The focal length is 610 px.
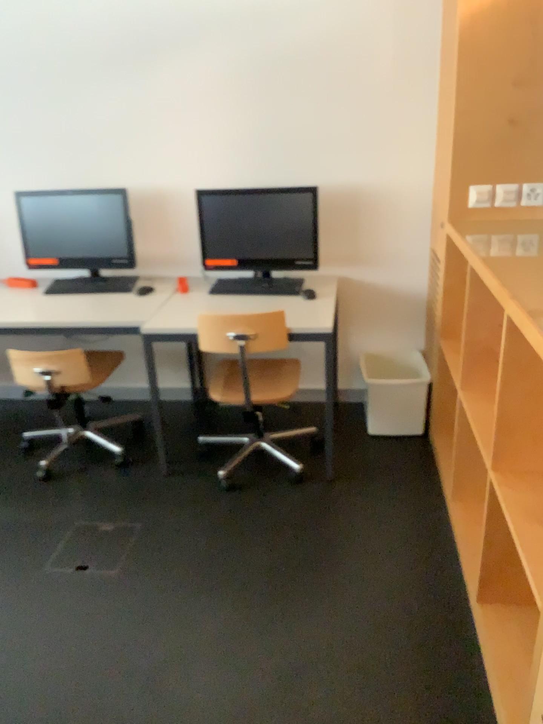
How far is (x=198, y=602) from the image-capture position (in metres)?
2.07

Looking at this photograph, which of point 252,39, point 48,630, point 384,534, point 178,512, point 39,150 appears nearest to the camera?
point 48,630

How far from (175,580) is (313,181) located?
77.7 inches

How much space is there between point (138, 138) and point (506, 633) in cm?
265

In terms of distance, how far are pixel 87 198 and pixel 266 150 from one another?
91 cm

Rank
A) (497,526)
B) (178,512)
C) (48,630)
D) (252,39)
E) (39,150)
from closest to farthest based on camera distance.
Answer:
(497,526) < (48,630) < (178,512) < (252,39) < (39,150)

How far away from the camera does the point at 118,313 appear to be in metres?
2.77

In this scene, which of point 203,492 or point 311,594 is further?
point 203,492

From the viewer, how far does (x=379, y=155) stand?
9.68 ft

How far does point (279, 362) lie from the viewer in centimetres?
283

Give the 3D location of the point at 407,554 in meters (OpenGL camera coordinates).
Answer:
(0.50, -0.73, -2.23)

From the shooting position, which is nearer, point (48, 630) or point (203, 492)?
point (48, 630)

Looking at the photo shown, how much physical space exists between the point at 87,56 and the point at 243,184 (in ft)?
3.12

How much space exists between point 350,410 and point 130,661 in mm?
1907

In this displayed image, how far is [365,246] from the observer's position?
3123 mm

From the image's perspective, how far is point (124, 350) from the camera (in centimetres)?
305

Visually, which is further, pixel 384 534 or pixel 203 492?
pixel 203 492

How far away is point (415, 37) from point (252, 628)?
8.30 feet

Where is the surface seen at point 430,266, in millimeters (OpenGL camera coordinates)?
(752, 416, -2877)

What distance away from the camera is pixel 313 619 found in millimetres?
1971

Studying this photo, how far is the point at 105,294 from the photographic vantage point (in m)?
3.03

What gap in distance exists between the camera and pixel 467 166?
243cm

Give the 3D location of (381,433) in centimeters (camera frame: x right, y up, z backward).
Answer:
(56, -39, -304)
